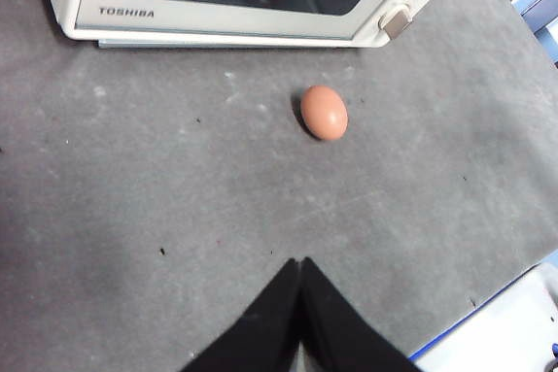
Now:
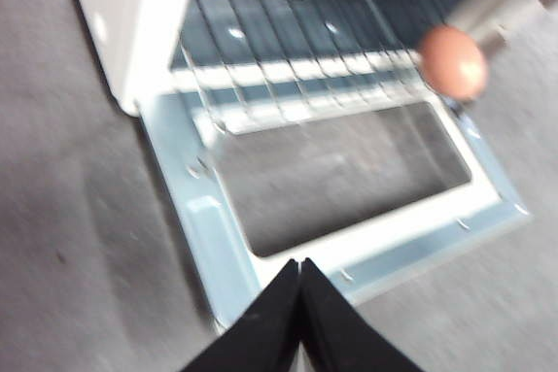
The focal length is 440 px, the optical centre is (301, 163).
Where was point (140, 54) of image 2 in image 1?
out of view
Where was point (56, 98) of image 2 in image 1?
[7, 25]
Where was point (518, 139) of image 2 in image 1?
[426, 110]
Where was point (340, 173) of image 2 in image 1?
[263, 116]
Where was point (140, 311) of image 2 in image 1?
[73, 199]
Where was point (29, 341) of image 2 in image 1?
out of view
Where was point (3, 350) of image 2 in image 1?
out of view
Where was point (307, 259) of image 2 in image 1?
on the gripper
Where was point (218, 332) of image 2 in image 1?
[142, 222]
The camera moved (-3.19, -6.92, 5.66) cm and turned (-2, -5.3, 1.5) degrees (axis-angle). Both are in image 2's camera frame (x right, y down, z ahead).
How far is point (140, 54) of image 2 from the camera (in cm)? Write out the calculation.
Match in image 1: out of view, so can't triangulate
Depth by eye: about 24.1 cm
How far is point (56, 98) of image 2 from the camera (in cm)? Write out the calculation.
Match in image 1: (7, 25)
Lens distortion: small
Without the rotation = (7, 25) rotated by (2, 5.3, -1.5) degrees = (56, 23)
Disparity in y = 23 - 98 = -75 px
Pixels from centre = 23 - 163 = -140 px
Depth = (focal length * move down - pixels from centre * move ahead) / disparity = (440 * (-6.92) - (-140) * 5.66) / (-75) = (-3044.8 - (-792.4)) / (-75) = -2252.4 / (-75) = 30.0 cm
